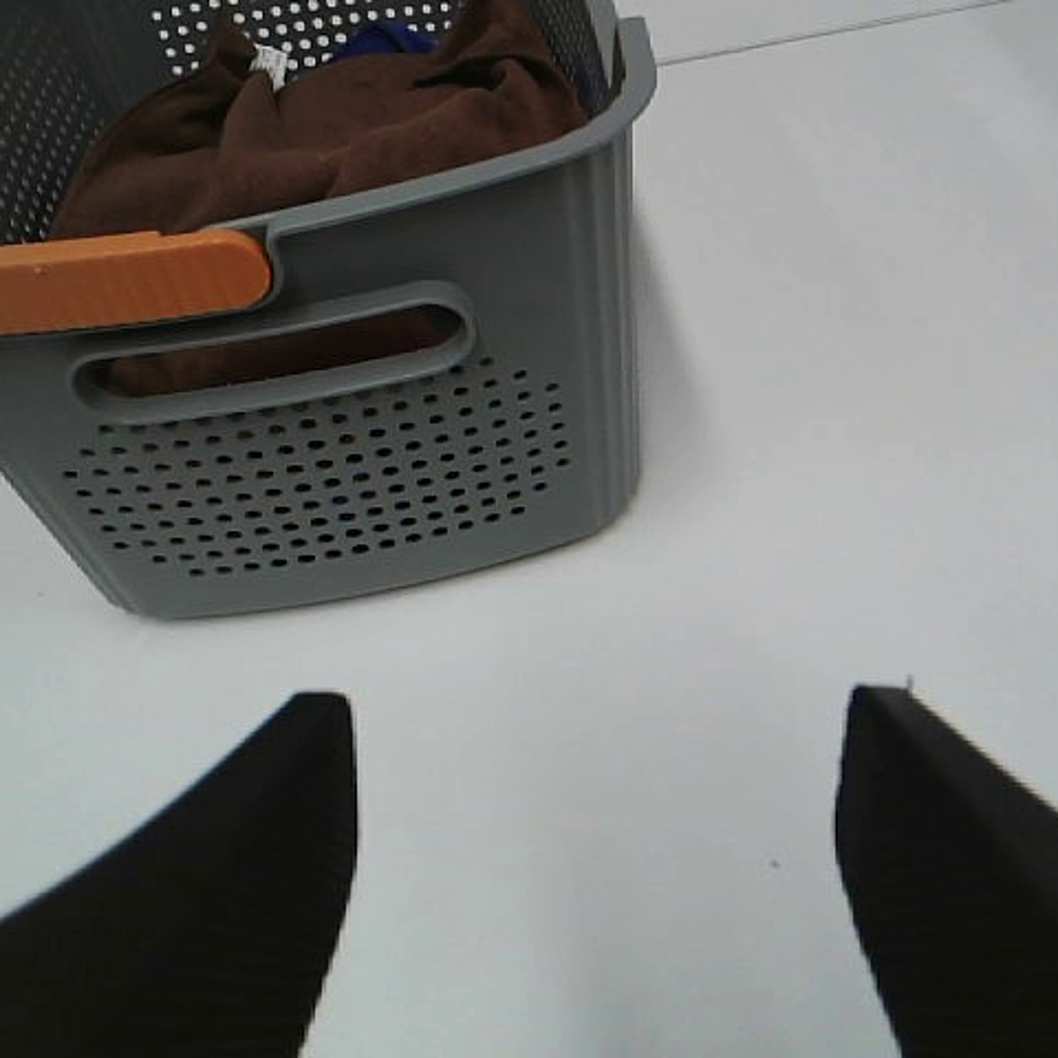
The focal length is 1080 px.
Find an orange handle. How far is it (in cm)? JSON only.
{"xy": [80, 283], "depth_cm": 29.6}
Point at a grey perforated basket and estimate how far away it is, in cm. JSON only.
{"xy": [366, 477], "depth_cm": 38.9}
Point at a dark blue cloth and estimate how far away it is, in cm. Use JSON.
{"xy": [389, 40], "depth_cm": 61.6}
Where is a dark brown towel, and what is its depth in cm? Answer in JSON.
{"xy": [309, 124], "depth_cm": 49.2}
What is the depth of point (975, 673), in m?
0.407
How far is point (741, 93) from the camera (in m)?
0.680
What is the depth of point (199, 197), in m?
0.425
